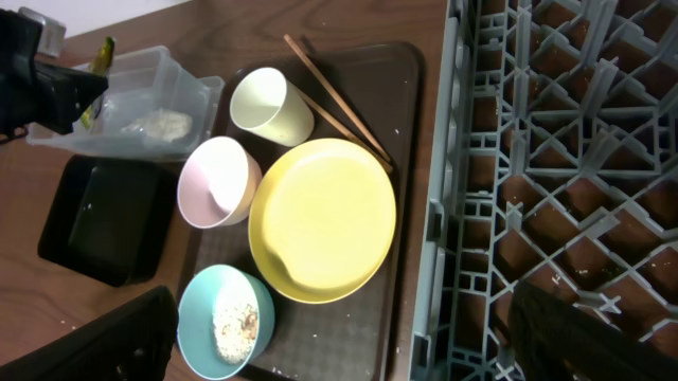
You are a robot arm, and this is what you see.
- depth reading for the light blue bowl: 40 centimeters
- breadth of the yellow plate: 18 centimeters
